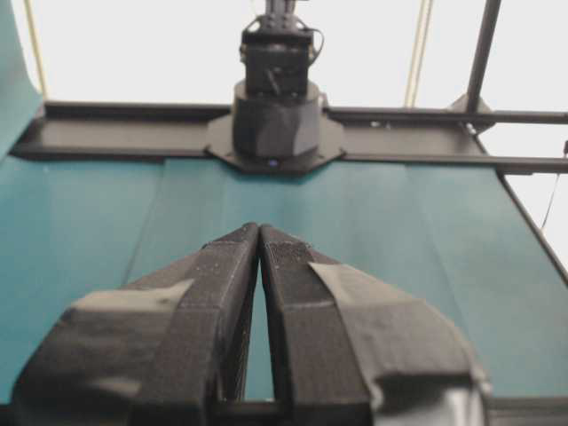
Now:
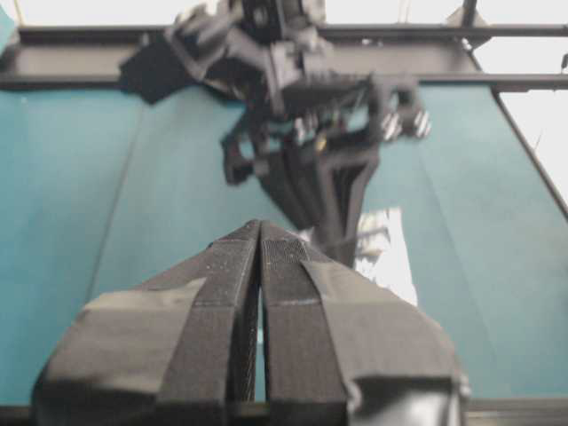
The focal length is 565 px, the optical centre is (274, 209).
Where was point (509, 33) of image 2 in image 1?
[512, 119]
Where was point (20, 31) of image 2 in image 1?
[47, 106]
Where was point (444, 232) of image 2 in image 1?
[452, 307]
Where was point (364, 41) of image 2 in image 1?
[373, 123]
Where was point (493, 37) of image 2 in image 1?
[496, 123]
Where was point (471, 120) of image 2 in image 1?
[477, 199]
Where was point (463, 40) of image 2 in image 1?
[468, 125]
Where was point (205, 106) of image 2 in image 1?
[220, 180]
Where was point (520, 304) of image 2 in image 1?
[530, 381]
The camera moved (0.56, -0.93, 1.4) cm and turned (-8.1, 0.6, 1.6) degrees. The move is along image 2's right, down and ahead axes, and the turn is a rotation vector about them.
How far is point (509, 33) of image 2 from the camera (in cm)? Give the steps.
Match in image 1: (512, 119)
Lens distortion: small
Corrected for the turn = (512, 119) rotated by (8.1, -0.6, -1.6) degrees = (509, 28)
Parallax in y = 28 - 33 = -5 px, too small to triangulate
Estimated depth ≈ 84.4 cm
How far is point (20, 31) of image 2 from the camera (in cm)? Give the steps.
Match in image 1: (47, 106)
Lens distortion: small
Corrected for the turn = (47, 106) rotated by (8.1, -0.6, -1.6) degrees = (28, 27)
Parallax in x = 28 - 20 = 8 px, too small to triangulate
Estimated depth ≈ 86.2 cm
